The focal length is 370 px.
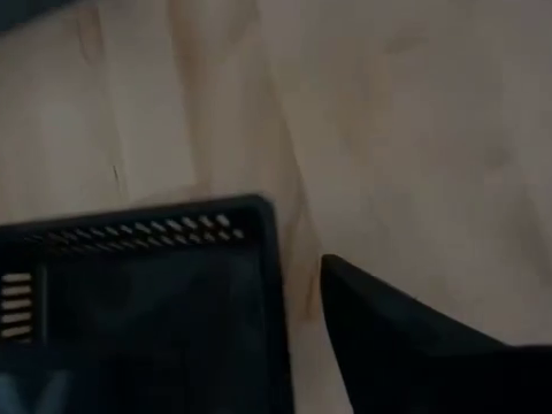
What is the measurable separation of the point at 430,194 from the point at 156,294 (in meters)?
0.141

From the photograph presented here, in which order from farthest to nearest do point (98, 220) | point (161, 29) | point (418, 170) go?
point (161, 29), point (418, 170), point (98, 220)

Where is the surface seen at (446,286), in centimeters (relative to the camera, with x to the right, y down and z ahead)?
(7.5, 3.5, 17.0)

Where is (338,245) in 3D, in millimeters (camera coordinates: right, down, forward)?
(29, 18, 178)

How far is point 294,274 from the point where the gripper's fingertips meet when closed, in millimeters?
70

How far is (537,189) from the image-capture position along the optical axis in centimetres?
17.0

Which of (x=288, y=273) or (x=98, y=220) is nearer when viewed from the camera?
(x=98, y=220)

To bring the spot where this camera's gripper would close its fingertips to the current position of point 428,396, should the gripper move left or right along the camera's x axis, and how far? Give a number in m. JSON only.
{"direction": "right", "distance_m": 0.022}

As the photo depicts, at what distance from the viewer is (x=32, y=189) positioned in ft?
0.664

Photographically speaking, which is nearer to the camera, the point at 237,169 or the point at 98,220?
the point at 98,220

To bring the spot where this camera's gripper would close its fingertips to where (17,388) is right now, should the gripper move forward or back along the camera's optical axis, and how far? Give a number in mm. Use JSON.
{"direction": "back", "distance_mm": 78}

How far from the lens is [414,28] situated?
0.615ft

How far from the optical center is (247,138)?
0.626 feet

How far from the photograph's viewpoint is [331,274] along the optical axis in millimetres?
96

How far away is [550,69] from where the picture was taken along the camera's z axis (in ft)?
0.576

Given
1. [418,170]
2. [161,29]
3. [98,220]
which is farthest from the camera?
[161,29]

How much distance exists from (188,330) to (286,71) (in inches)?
6.35

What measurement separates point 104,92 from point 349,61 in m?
0.135

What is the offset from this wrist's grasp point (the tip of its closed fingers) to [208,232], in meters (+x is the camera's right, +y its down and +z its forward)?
(-0.033, -0.008, 0.061)

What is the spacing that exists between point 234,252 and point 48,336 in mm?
113

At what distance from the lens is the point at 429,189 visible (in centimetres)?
17.6

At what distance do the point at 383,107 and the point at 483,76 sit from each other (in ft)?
0.152

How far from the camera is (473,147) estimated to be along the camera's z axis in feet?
0.576

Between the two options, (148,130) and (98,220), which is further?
(148,130)

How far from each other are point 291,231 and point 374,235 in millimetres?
38

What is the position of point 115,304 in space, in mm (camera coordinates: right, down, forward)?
(-85, 51, 189)

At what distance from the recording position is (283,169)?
186 millimetres
